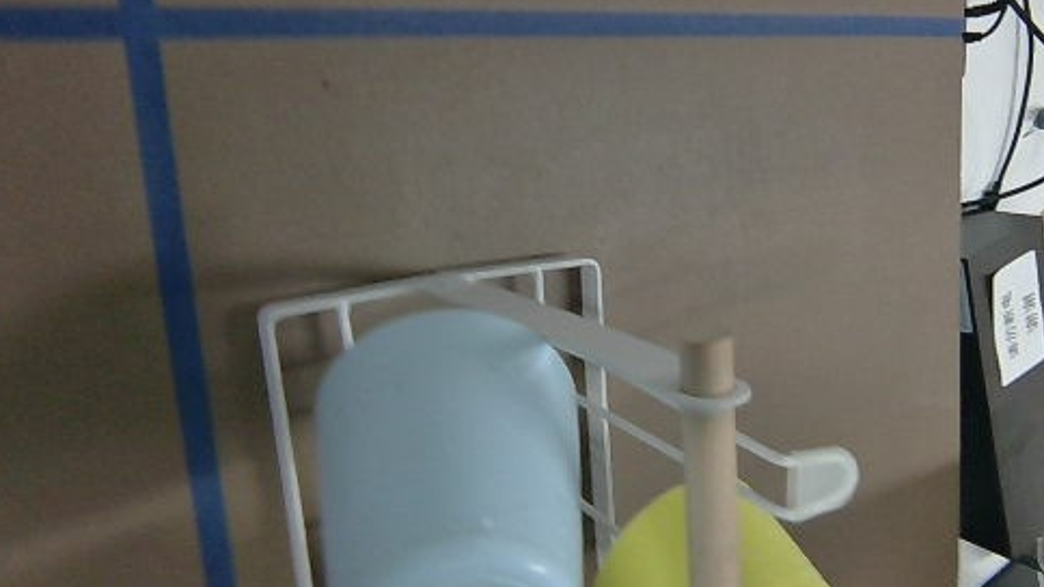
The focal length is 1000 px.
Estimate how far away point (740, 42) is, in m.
0.45
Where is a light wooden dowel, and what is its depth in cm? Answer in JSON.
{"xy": [706, 361], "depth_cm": 24.3}
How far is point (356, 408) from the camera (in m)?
0.26
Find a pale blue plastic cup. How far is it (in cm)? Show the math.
Position in the image: (447, 445)
Opposite edges: (323, 517), (579, 508)
Size in the image = √((579 - 323)² + (517 - 508)²) = 256 px
True size ≈ 6.4 cm
Distance = focal length × true size / size in the image = 1000 × 6.4 / 256 = 25.0 cm
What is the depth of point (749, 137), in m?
0.46
